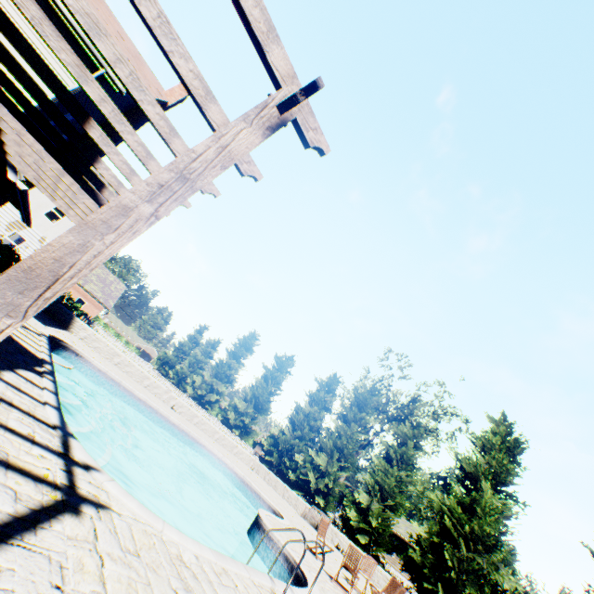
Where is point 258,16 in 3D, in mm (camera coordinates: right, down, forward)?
(-206, -1499, 1586)

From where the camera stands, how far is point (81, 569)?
7.91 ft

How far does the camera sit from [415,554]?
1842 cm

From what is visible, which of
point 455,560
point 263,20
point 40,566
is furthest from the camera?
point 455,560

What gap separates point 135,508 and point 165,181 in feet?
14.7

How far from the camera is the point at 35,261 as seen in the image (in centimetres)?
104

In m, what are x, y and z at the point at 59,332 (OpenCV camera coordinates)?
(-10.96, 1.65, 13.73)

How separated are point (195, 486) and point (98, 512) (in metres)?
16.4

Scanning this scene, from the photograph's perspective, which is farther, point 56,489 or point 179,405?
point 179,405

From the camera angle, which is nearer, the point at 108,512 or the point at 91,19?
the point at 91,19

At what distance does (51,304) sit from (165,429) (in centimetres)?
931

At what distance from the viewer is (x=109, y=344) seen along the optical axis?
1838cm

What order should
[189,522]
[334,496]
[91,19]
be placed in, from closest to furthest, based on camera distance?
1. [91,19]
2. [189,522]
3. [334,496]

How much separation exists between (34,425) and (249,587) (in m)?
3.85

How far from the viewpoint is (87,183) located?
566cm

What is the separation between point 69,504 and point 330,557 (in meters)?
14.6

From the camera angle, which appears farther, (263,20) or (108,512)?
(108,512)

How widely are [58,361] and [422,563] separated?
22.2 metres

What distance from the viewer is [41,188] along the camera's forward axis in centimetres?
820

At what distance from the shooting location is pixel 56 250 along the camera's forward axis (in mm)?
1071

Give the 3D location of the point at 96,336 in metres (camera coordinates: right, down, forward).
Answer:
(-12.10, 2.38, 17.89)

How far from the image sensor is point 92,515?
3.16 m

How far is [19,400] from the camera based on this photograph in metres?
4.36
